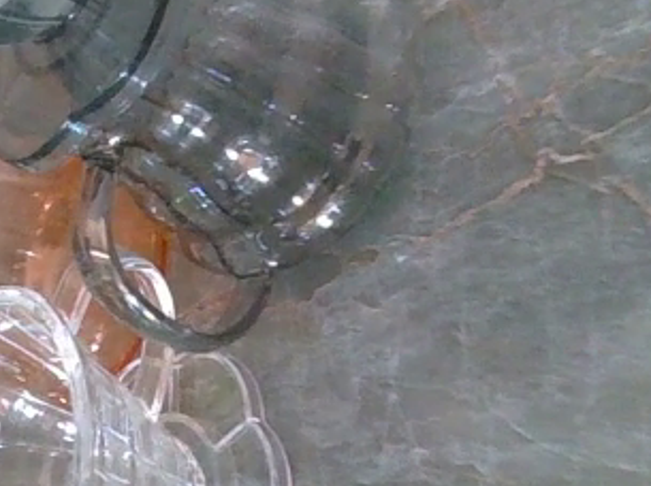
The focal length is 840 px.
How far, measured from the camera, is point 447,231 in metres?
0.243

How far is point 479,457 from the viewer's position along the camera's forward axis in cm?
21.8

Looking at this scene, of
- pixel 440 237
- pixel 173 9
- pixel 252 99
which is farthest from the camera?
pixel 440 237

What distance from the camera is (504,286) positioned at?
0.228 metres

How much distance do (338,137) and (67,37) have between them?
3.02 inches

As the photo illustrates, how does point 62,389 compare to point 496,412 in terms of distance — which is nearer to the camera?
point 496,412

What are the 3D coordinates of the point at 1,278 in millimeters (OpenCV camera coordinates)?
(-160, 17, 395)

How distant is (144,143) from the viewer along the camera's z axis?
0.691ft

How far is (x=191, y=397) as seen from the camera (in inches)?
11.25

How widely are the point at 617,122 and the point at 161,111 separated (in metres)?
0.113

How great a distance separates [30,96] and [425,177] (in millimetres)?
115

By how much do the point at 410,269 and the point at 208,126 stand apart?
2.89 inches

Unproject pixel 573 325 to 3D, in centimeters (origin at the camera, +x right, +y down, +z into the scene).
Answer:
(5.9, 2.0, 21.4)

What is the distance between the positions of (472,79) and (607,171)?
2.02 inches

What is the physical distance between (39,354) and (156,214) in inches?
2.30

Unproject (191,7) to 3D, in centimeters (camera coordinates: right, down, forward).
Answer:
(-3.1, -5.3, 19.0)

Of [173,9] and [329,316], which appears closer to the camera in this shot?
[173,9]

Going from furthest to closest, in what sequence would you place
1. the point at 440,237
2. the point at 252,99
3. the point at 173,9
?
the point at 440,237 > the point at 252,99 > the point at 173,9

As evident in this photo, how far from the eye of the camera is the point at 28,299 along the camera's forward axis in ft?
0.725

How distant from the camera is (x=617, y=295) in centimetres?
20.9

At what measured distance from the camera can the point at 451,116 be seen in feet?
0.830

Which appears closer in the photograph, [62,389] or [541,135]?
[541,135]

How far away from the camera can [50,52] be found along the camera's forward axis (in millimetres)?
203
